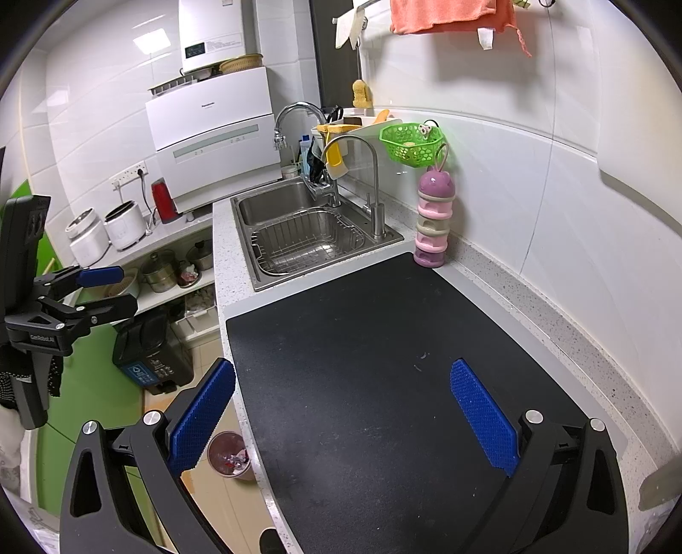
The distance between the lens and point x=143, y=359 is 104.1cm.
A string stretched from point x=514, y=291 to point x=257, y=403 would measure 50.8cm.
The straight-line distance between point x=178, y=308 and point x=184, y=407 is 170.4cm.
The camera is separated from point x=184, y=407 by 7.2cm.
The camera is separated from point x=514, y=291 by 44.1cm.
